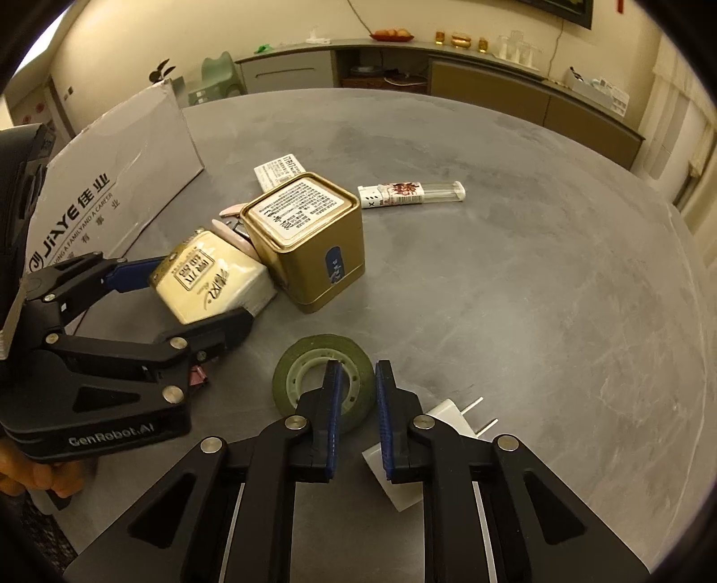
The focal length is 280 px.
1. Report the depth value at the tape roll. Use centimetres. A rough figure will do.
12 centimetres
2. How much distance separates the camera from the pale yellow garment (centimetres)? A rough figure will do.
I can't answer that: there isn't a pale yellow garment in the photo.
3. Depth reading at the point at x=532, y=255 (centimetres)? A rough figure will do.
16 centimetres
